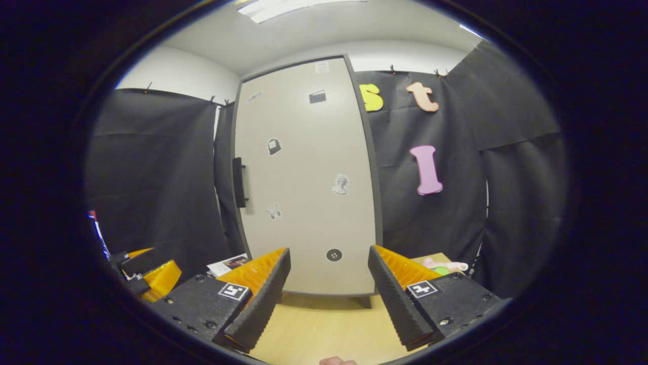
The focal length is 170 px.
The spot at pixel (301, 98) vs the spot at pixel (396, 277): is the first one nearer the camera?
=> No.
Would you say the cabinet at (304, 172) sits under 32 inches away from the camera?
=> Yes.
Could you work out the distance between the spot at pixel (301, 98) and the cabinet at (304, 172) (inches)? Roughly is fine.
=> 9 inches.
depth of the spot at pixel (368, 206)
Report lengths in inches. Roughly is fine.
=> 14 inches.
Of the spot at pixel (258, 88) and the spot at pixel (217, 192), which one is farther from the camera?
=> The spot at pixel (217, 192).
What is the depth value of the spot at pixel (281, 80) (inches)? Roughly is fine.
=> 15 inches.
